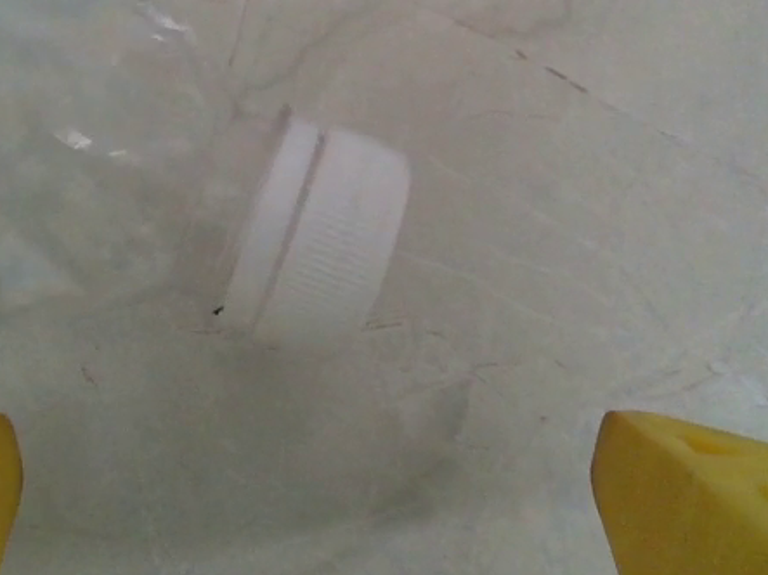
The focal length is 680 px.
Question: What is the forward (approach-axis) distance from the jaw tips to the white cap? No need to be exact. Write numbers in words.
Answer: four centimetres

